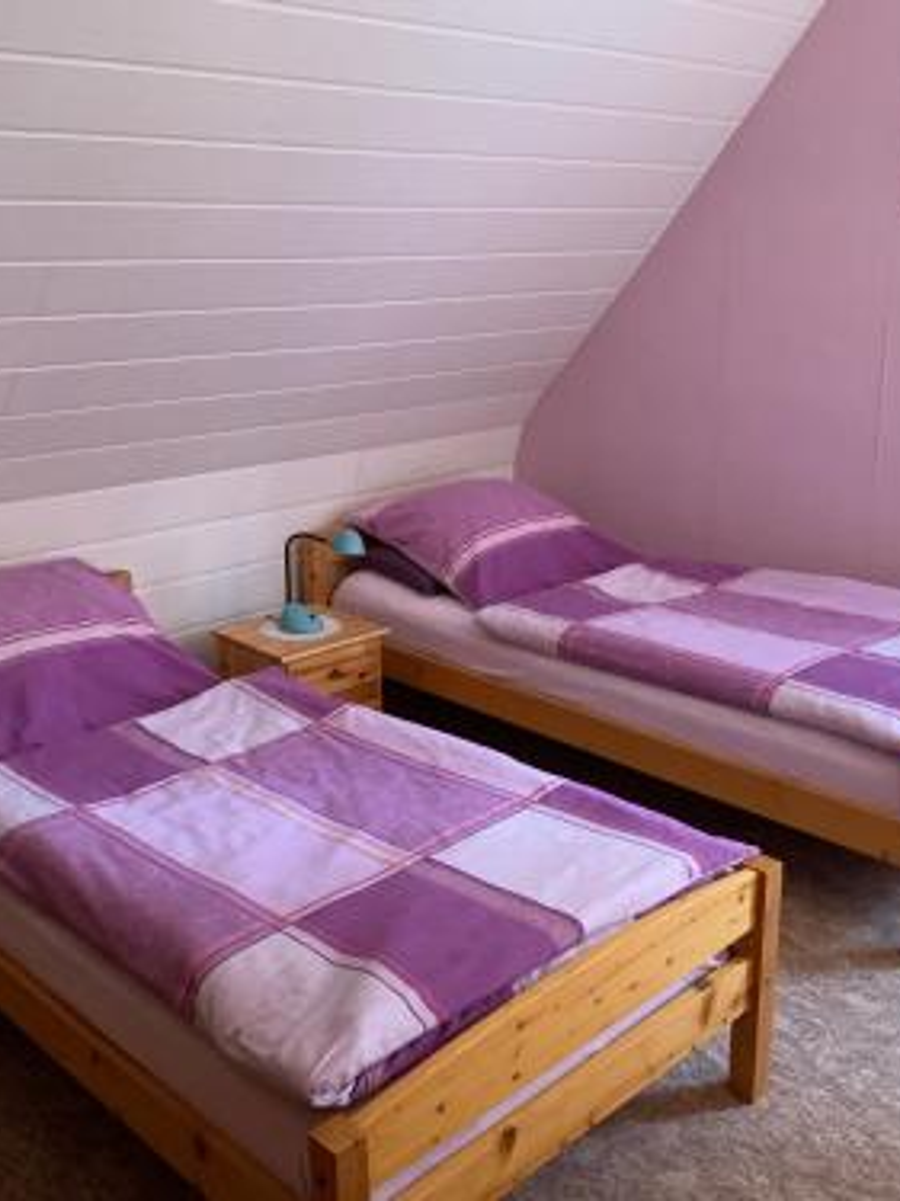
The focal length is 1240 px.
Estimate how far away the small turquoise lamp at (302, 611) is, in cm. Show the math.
Endpoints: (306, 531), (306, 636)
Physical size: about 28.1 cm
Size in pixels = 636 - 531 = 105 px
Depth = focal length * physical size / size in pixels = 1240 * 28.1 / 105 = 331.8 cm
